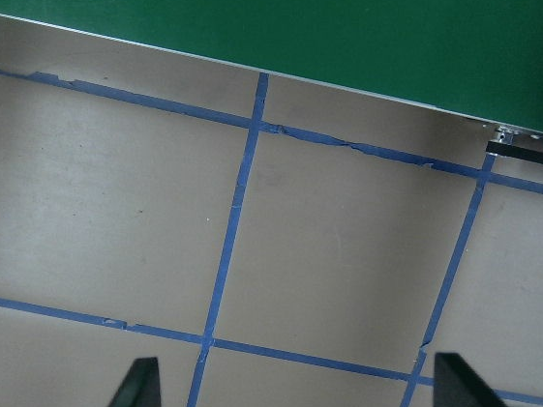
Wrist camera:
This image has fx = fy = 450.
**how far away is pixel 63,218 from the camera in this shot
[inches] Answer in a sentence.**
Pixel 63,218 is at a depth of 18in.

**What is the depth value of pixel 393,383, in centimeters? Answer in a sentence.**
Pixel 393,383 sits 52cm from the camera.

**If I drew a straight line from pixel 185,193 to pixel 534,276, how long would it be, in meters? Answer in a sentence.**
Pixel 185,193 and pixel 534,276 sit about 0.38m from each other.

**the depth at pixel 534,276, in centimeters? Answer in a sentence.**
The z-distance from the camera to pixel 534,276 is 49cm.

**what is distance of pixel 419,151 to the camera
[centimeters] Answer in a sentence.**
In camera coordinates, pixel 419,151 has a depth of 45cm.

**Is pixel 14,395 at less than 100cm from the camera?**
yes

